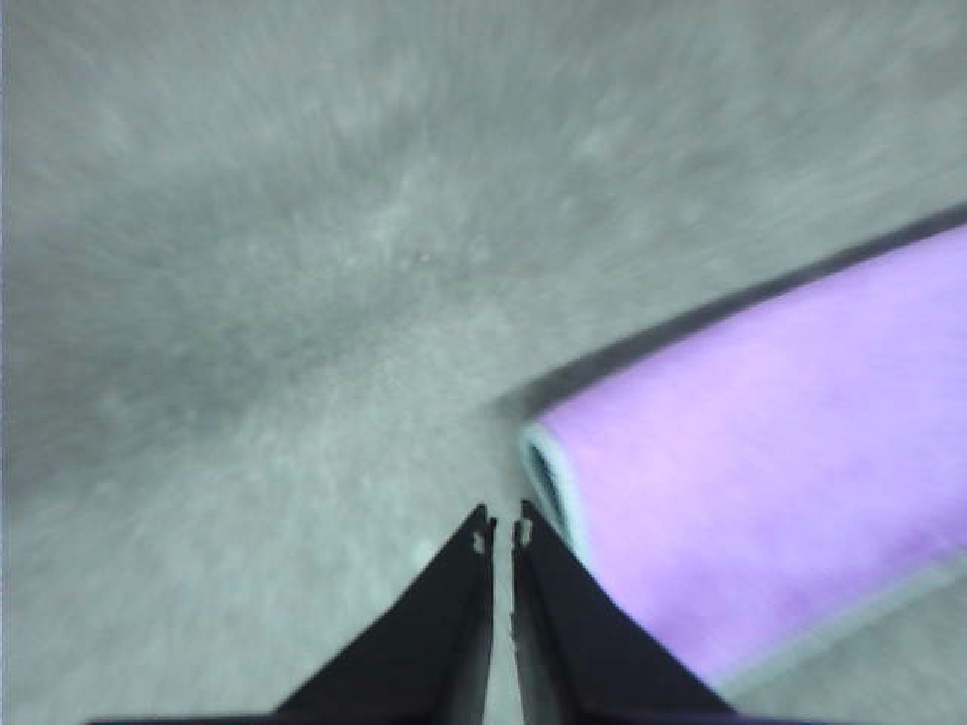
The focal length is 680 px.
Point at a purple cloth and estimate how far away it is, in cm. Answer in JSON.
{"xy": [766, 472], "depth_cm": 23.7}
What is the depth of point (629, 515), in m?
0.216
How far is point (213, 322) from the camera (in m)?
0.207
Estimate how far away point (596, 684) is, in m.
0.073
